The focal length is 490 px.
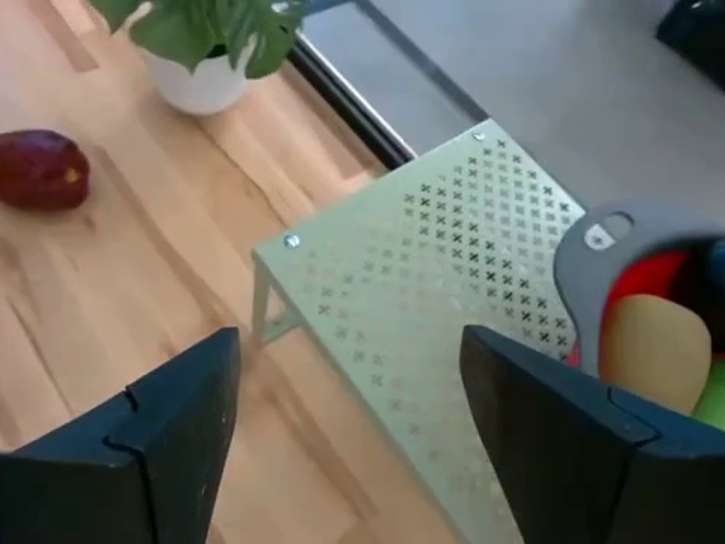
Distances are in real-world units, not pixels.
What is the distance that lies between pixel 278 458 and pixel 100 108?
1.213 feet

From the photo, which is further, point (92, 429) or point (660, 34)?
point (660, 34)

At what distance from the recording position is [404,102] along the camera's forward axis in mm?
1826

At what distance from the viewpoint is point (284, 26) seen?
0.361m

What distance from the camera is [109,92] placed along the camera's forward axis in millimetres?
469

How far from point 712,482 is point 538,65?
2.356 meters

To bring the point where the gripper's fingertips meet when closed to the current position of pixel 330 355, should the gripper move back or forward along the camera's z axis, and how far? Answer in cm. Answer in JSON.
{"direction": "forward", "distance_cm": 16.1}

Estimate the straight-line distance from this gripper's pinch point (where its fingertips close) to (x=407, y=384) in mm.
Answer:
168

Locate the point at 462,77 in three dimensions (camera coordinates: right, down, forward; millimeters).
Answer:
(391, -762, 1966)

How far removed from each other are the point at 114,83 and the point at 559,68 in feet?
6.875

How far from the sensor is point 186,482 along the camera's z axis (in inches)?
2.86

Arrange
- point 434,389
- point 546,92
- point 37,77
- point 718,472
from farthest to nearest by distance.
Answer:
point 546,92 > point 37,77 > point 434,389 > point 718,472

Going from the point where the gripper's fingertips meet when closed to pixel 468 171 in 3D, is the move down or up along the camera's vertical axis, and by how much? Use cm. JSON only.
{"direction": "up", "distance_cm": 8.8}

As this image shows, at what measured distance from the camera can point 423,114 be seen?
182.4 cm

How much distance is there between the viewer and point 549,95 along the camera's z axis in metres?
2.045

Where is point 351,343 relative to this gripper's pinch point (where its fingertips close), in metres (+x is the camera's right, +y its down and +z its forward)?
(-0.007, 0.022, 0.163)

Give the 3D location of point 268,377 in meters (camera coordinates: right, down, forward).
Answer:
(-0.075, 0.083, 0.388)

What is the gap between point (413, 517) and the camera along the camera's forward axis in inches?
14.54

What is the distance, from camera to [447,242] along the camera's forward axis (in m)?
0.321

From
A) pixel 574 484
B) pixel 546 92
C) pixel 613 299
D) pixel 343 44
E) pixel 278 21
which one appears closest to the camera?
pixel 574 484

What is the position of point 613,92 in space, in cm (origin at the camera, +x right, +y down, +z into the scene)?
(105.4, -75.4, 215.7)

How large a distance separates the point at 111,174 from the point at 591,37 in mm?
2455

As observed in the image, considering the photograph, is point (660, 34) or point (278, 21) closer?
point (278, 21)

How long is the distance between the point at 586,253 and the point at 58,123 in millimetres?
460

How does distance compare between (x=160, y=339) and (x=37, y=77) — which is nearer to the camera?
(x=160, y=339)

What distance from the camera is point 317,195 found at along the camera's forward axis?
477mm

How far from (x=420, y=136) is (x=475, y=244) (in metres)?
1.521
